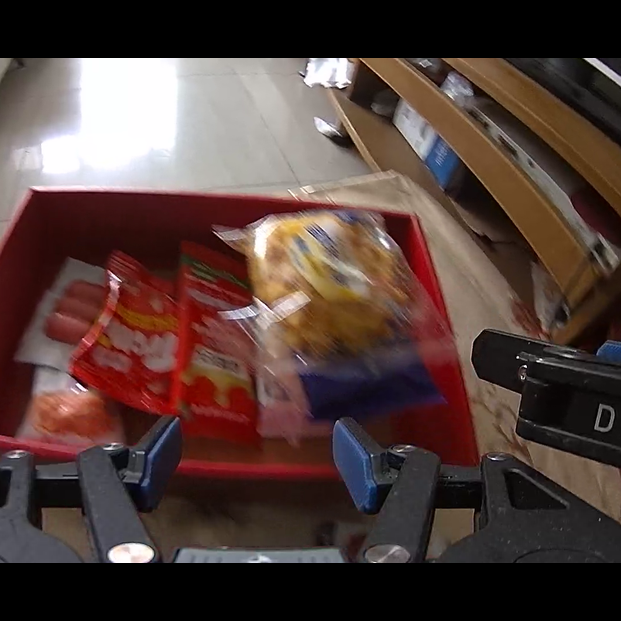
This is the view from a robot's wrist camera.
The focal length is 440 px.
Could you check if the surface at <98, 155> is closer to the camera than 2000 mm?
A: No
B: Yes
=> B
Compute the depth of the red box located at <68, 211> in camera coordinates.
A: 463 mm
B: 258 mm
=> B
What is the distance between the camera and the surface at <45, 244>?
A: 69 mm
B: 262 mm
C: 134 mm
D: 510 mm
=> B
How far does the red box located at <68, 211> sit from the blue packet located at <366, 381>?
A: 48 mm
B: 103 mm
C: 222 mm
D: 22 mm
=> C
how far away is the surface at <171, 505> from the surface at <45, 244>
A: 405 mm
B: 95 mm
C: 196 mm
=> C
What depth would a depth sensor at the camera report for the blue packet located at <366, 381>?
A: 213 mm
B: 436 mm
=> A
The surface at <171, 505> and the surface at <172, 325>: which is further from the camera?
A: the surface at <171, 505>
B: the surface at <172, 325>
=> B
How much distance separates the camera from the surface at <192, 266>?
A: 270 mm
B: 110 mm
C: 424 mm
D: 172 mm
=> A
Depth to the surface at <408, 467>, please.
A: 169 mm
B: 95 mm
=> B
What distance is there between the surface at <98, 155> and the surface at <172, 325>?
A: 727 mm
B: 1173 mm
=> A
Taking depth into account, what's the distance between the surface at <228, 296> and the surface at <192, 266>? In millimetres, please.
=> 30 mm.
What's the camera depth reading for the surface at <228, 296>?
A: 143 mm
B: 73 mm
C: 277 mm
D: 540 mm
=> C
